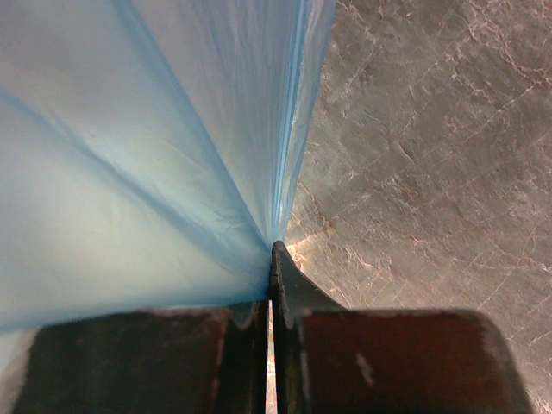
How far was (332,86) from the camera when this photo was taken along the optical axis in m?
0.15

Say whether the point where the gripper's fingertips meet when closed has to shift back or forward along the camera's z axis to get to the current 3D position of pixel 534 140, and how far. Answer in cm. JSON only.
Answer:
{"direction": "back", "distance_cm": 1.9}

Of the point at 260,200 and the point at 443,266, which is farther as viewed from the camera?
the point at 260,200

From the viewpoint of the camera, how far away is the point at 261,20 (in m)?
0.16

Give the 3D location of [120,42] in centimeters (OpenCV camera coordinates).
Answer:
(-8.7, -9.3, 18.9)

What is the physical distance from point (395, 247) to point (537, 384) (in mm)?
85

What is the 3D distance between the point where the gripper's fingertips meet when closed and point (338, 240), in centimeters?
4.0

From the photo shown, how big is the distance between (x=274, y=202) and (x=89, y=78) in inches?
5.36

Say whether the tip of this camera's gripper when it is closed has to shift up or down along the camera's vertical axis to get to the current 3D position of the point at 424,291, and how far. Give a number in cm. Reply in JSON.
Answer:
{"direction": "down", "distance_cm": 2.2}

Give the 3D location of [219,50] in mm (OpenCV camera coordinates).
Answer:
(-28, -79, 169)

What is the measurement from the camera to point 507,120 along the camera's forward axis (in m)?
0.13

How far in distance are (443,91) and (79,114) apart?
0.668ft

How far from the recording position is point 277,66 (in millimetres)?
160

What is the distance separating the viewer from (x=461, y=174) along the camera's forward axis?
14.3 centimetres

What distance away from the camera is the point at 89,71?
200mm

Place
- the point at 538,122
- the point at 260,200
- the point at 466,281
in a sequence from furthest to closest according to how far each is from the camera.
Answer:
the point at 260,200 > the point at 466,281 > the point at 538,122

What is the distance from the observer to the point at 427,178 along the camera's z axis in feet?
0.49

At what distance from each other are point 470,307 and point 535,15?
0.393 ft

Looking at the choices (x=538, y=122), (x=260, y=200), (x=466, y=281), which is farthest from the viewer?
(x=260, y=200)

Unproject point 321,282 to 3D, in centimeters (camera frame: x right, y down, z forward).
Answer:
(2.5, 3.9, 17.9)

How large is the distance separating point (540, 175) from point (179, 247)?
0.600ft

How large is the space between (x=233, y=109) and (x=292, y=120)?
3.3 cm

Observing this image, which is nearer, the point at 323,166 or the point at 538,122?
the point at 538,122

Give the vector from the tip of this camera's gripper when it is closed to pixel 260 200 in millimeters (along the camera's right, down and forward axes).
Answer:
(-6, -22, 31)

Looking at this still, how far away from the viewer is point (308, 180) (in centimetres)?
17.0

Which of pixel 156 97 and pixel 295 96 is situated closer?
pixel 295 96

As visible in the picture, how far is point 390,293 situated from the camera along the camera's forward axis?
166 millimetres
